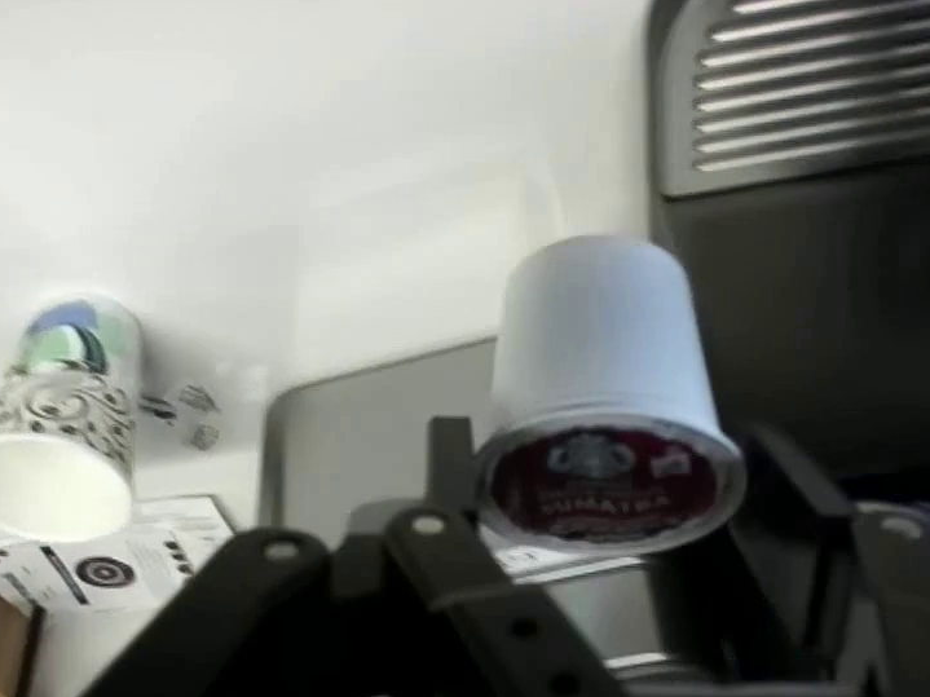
- the Sumatra coffee pod breadth (m): 0.038
- the Sumatra coffee pod tip-to-tip length (m): 0.062
- the patterned paper cup seen at (61, 406) to the Sumatra coffee pod seen at (599, 335) straight line (m): 0.370
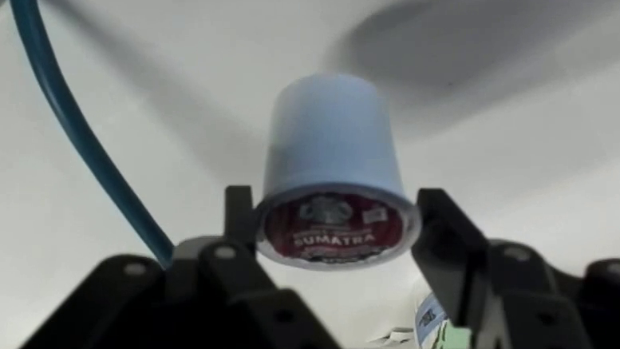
- the coffee pod breadth (m): 0.037
- the coffee pod tip-to-tip length (m): 0.061
